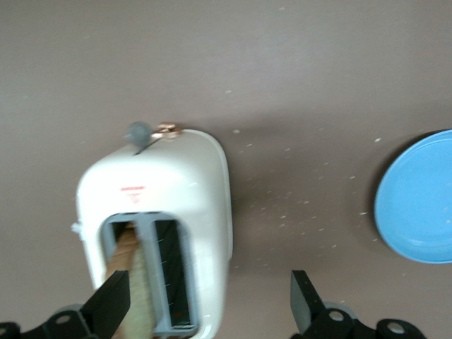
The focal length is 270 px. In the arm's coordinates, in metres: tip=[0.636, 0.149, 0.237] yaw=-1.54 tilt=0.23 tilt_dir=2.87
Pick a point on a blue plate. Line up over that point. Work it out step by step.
Blue plate: pixel (413, 201)
Spot straight below the gripper: (232, 164)
Error right in the image ≈ 0.262 m
Error up in the image ≈ -0.056 m
Image right, in the arm's axes = (cos(yaw), sin(yaw)) = (cos(-1.54), sin(-1.54)) = (0.031, -1.000)
Image up, in the arm's axes = (-sin(yaw), cos(yaw)) = (1.000, 0.031)
Move = error right · image right + error up · image up = 0.262 · (0.031, -1.000) + (-0.056) · (1.000, 0.031) = (-0.048, -0.264) m
Target = tip + move = (0.636, 0.149) + (-0.048, -0.264) = (0.588, -0.115) m
Length of the move = √((-0.048)² + (-0.264)²) = 0.268 m
Lined up before moving (within 0.02 m)? 0.268 ≥ 0.02, so no
